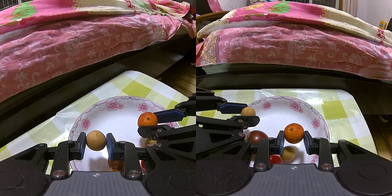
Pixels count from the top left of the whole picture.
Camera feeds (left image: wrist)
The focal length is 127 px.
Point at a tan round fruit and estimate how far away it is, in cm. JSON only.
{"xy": [96, 140], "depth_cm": 13.8}
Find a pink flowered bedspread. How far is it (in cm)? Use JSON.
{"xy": [64, 43], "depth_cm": 22.2}
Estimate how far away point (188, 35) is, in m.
0.623
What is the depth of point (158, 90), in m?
0.286
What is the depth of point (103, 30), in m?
0.259
